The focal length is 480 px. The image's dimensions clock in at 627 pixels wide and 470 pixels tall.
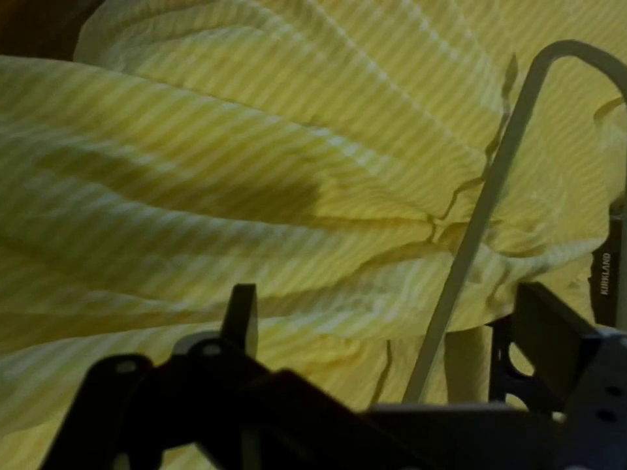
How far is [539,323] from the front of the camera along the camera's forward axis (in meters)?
0.14

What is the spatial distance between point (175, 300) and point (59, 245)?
0.168ft

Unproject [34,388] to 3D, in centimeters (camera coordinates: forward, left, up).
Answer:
(17.0, 10.1, -5.5)

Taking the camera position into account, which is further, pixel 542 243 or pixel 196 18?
pixel 542 243

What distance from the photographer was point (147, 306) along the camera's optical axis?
19.3 cm

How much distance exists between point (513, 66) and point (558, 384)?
221mm

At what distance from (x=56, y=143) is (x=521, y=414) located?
0.632ft

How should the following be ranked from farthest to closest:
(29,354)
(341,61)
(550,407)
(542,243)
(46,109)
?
(542,243) > (550,407) > (341,61) > (46,109) > (29,354)

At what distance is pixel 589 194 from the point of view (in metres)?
0.38

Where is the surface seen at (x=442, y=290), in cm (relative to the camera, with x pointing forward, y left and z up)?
(26.4, -7.0, -3.0)

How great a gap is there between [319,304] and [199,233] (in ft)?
0.21

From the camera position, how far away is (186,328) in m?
0.19

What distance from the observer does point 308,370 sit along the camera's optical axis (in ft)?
0.71

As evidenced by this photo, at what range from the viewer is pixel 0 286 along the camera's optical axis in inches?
7.49

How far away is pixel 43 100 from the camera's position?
0.20 metres

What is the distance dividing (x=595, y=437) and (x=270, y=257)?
154 millimetres

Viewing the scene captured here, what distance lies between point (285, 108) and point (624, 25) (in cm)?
32.4

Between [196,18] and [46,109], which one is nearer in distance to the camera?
[46,109]

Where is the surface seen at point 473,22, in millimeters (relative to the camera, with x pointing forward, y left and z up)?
(277, -91, 122)

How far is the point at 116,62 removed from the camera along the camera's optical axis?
0.24m

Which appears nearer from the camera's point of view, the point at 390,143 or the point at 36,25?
the point at 390,143

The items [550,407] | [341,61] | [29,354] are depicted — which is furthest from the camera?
[550,407]

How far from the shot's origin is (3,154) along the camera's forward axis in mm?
193
